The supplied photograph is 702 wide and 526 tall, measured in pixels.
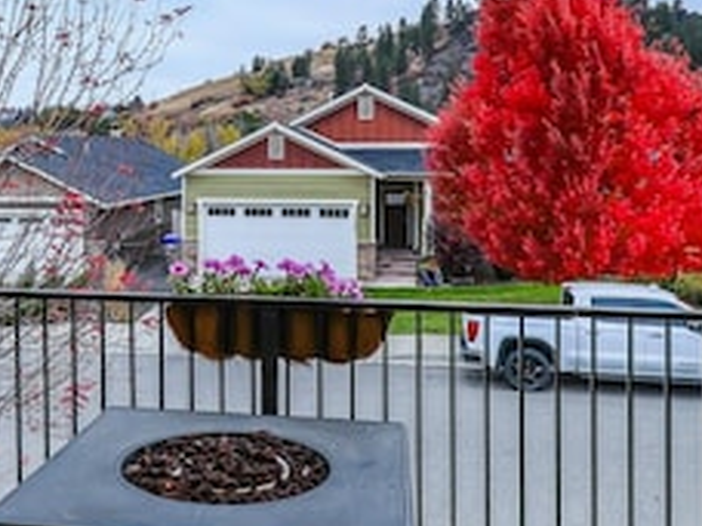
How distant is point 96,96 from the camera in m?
5.80

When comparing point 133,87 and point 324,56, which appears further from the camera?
point 324,56

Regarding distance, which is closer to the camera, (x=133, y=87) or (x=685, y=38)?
(x=133, y=87)

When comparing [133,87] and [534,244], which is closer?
[133,87]

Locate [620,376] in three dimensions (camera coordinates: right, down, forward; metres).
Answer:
(1.84, 0.76, 7.25)

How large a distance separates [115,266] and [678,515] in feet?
12.3

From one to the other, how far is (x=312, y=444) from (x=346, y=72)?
195 inches

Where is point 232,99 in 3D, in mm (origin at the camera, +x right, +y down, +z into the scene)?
(-865, -1183, 6840)

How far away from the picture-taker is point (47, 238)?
5960 mm

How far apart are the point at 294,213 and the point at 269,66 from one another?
111 centimetres

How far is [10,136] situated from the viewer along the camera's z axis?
18.5 ft

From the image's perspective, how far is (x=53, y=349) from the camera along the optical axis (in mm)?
6224

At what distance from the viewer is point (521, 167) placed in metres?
7.05

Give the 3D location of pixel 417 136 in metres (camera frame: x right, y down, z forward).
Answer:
(0.45, -0.94, 7.11)

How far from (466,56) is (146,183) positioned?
8.30ft

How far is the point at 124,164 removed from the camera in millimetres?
6051

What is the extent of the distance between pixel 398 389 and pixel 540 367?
1116mm

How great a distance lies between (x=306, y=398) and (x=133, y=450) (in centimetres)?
533

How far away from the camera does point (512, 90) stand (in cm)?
698

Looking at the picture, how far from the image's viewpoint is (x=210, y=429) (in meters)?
2.83

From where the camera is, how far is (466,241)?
7.16 m
